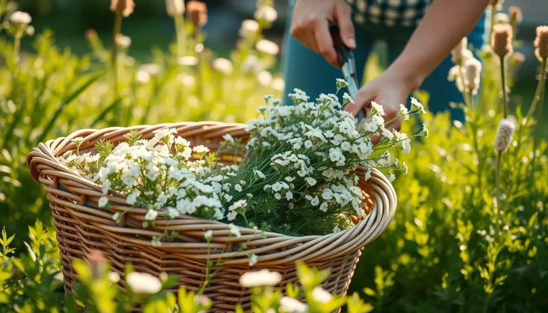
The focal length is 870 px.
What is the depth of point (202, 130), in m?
1.328
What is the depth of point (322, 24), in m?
1.308
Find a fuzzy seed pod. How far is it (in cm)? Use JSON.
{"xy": [473, 74], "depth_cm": 135.3}
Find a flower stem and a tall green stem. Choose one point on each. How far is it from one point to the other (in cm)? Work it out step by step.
Flower stem: pixel (539, 117), depth ~ 142.4 cm
Tall green stem: pixel (115, 63), depth ~ 161.9 cm
Offset across the image ~ 73.8 cm
Depth offset = 161.9 - 142.4 = 19.5 cm
Total distance = sqrt(offset across the image**2 + depth offset**2) = sqrt(73.8**2 + 19.5**2) = 76.3 cm
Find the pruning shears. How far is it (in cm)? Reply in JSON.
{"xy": [345, 63], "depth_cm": 133.3}
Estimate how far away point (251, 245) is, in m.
1.045
